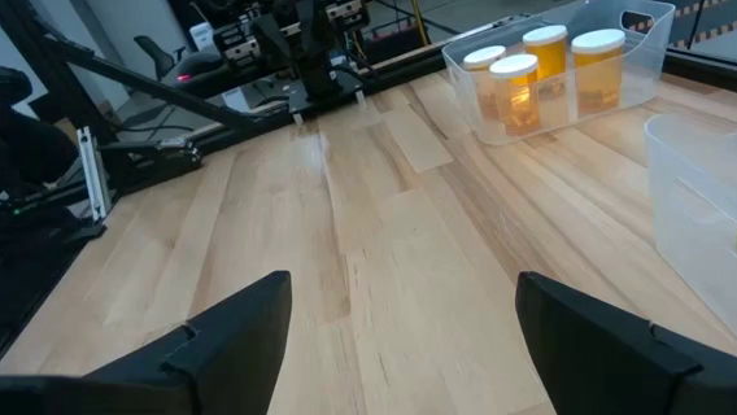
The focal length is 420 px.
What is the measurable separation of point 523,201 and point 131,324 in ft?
1.17

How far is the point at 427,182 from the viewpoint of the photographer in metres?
0.42

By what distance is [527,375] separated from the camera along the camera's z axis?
0.728 ft

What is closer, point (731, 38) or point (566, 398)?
point (566, 398)

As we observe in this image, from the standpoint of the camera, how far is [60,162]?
30.83 inches

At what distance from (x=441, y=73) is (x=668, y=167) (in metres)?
0.51

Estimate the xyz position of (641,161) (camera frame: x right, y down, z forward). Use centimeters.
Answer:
(22.3, -3.8, 34.1)

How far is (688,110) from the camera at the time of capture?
37.9 centimetres

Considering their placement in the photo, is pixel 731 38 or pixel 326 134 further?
pixel 731 38

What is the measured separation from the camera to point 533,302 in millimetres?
97

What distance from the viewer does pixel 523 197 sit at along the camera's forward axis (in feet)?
1.15

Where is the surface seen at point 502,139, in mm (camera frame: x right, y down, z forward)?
(138, -70, 433)

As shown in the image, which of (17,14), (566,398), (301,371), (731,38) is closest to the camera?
(566,398)

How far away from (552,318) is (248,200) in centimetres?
45.9

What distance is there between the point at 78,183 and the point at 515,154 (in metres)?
0.72

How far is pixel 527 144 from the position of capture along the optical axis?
1.371 feet

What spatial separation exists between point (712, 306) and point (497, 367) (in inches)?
4.67

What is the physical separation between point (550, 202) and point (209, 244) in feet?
1.11

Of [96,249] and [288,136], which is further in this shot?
[288,136]

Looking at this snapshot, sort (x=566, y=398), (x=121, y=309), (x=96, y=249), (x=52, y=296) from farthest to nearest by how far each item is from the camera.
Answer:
(x=96, y=249) > (x=52, y=296) > (x=121, y=309) > (x=566, y=398)

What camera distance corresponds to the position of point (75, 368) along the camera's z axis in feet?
1.12

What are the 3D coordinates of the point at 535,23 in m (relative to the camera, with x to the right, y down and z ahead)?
(0.204, -0.224, 0.514)

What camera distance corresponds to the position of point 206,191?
1.891 ft
